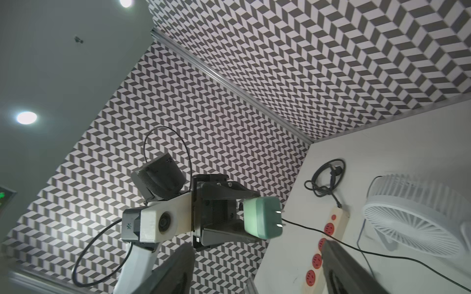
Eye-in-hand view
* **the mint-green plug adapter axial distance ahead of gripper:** 0.07 m
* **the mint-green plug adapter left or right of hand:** right
